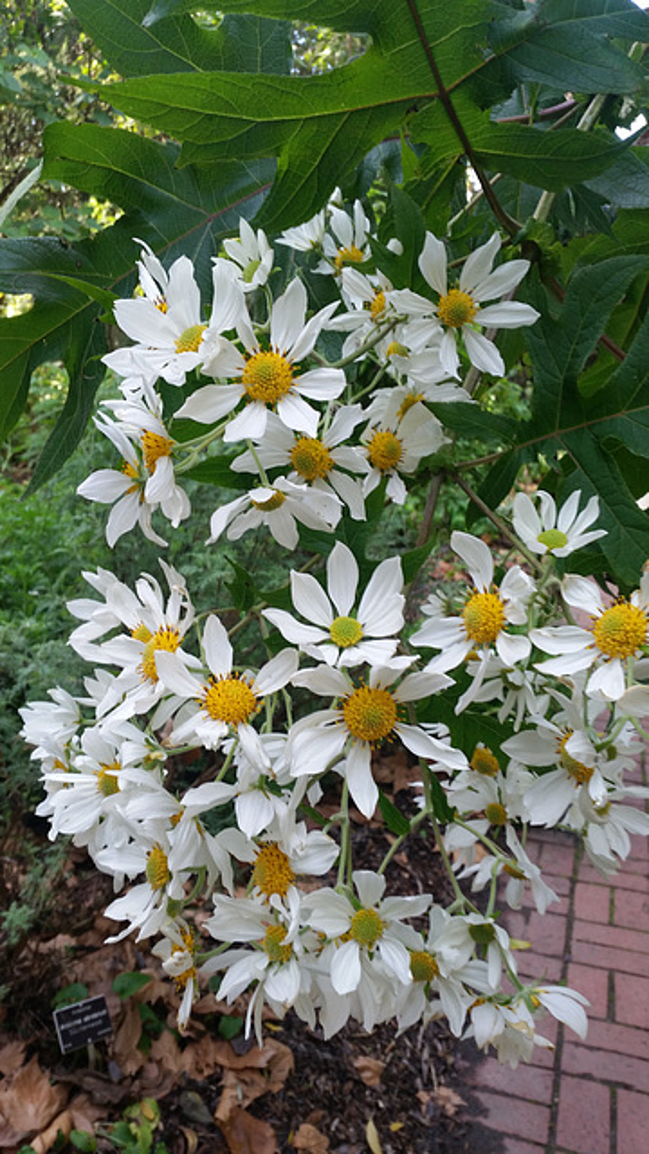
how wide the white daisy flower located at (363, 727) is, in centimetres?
6.5
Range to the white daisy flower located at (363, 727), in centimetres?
47.6
